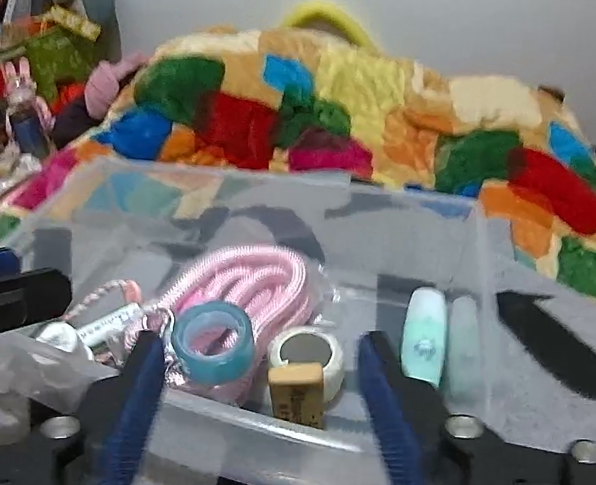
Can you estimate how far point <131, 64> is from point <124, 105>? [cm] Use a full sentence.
The distance separating point <124, 105> and point <131, 64> is roughly 32.0 centimetres.

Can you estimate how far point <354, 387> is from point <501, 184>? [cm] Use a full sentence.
The distance separating point <501, 184> and point <354, 387> is roughly 44.5 centimetres.

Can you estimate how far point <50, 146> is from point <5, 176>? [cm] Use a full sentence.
The distance separating point <5, 176> and point <50, 146> is roughly 16.1 centimetres.

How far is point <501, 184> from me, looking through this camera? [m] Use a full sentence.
From the lens, point <501, 184> is about 0.560 metres away.

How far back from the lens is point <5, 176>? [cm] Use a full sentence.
From the lens, point <5, 176> is about 89.2 centimetres away.

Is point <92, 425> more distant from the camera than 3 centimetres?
yep

